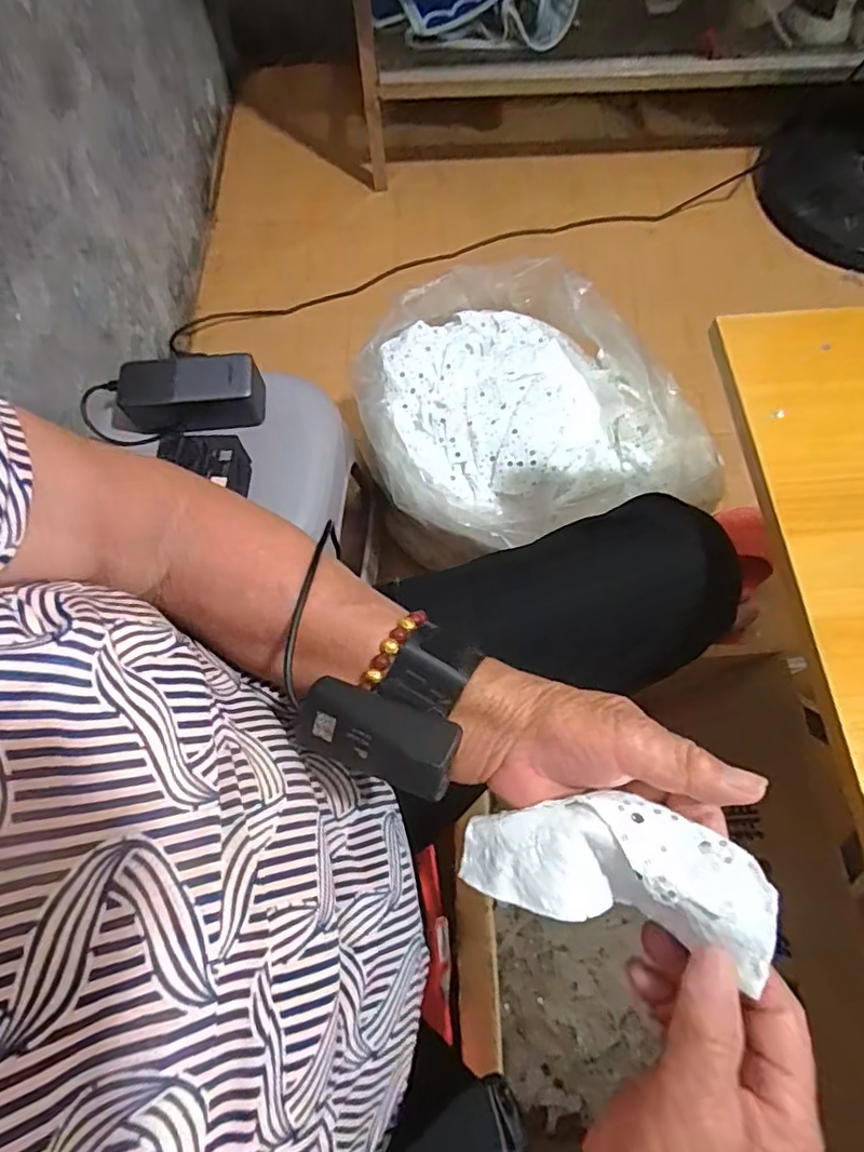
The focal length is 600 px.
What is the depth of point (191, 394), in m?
0.578
